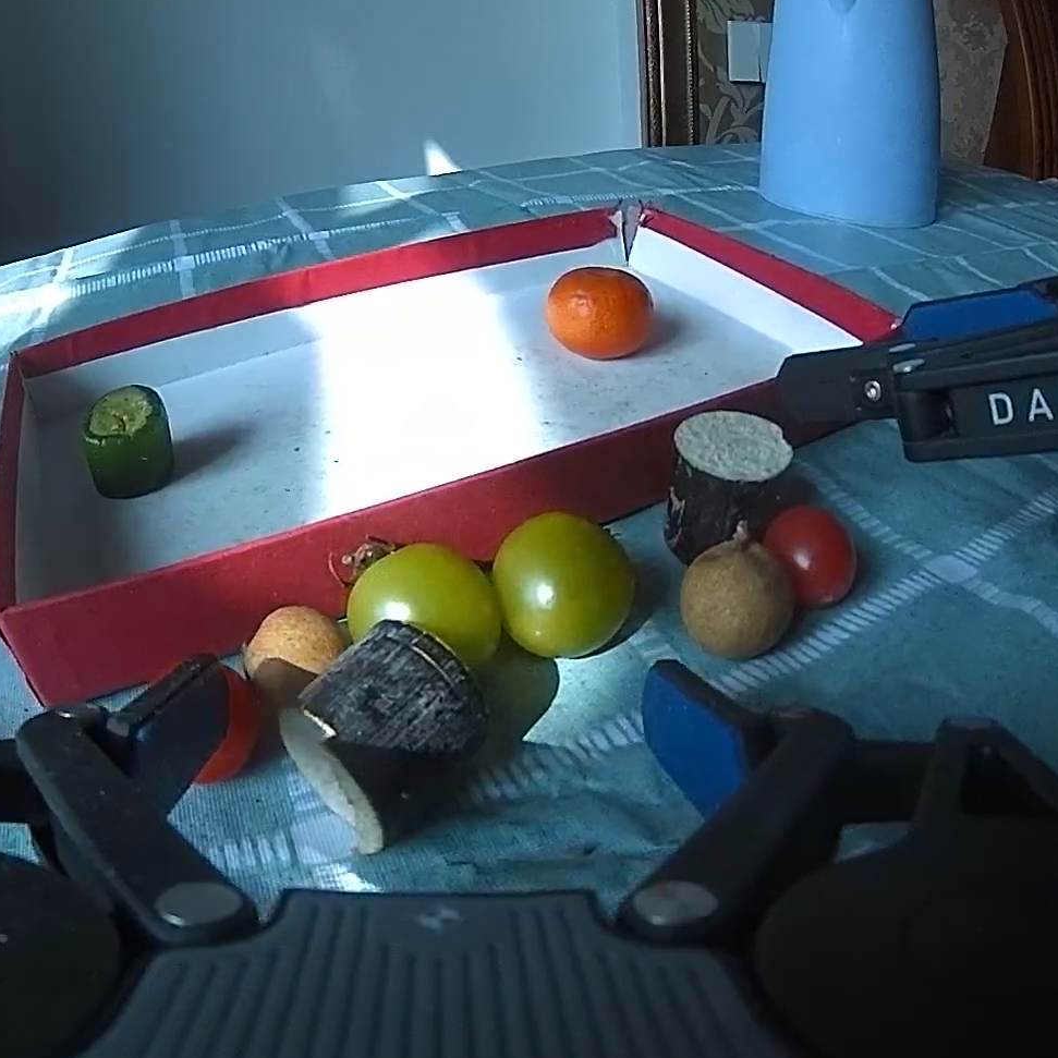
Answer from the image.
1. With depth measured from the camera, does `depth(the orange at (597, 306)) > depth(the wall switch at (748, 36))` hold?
no
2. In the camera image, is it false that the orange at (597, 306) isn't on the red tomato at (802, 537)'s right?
no
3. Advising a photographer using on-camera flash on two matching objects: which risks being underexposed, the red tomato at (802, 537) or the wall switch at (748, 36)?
the wall switch
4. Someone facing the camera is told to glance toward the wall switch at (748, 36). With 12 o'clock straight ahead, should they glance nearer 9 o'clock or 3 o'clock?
9 o'clock
